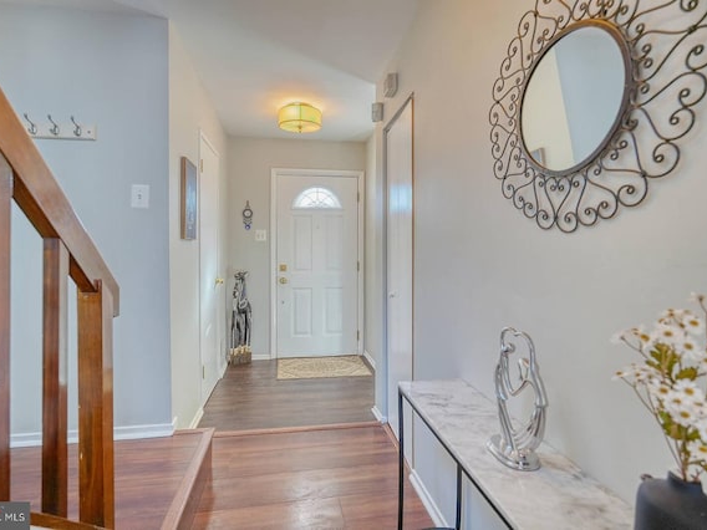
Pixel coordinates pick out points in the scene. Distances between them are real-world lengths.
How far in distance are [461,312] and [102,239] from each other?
1.84 m

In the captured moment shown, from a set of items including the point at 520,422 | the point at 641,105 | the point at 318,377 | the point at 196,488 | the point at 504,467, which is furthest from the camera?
the point at 318,377

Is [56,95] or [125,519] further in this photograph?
[56,95]

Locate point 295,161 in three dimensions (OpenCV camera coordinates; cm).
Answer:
(-65, -116, 406)

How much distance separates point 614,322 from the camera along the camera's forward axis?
0.80 m

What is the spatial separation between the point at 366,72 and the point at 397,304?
1630 millimetres

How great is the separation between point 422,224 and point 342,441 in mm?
1438

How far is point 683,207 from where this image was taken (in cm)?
66

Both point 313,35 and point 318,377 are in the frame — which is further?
point 318,377

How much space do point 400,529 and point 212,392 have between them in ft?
7.18

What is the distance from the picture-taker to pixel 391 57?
233 centimetres

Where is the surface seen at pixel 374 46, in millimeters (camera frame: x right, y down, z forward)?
(123, -1338, 2234)

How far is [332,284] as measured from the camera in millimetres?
4174

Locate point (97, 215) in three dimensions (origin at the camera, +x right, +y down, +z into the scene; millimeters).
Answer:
(-1353, -260, 1879)

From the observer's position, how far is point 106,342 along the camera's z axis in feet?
2.97

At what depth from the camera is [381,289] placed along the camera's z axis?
2615 millimetres

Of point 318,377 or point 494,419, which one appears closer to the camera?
point 494,419

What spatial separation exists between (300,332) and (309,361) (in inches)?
13.3

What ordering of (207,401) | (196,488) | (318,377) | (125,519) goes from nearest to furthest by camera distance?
(125,519) → (196,488) → (207,401) → (318,377)

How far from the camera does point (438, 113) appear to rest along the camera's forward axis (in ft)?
5.45

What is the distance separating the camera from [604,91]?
0.80 m

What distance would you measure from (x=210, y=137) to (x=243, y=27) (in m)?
1.21

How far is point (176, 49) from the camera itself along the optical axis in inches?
80.6
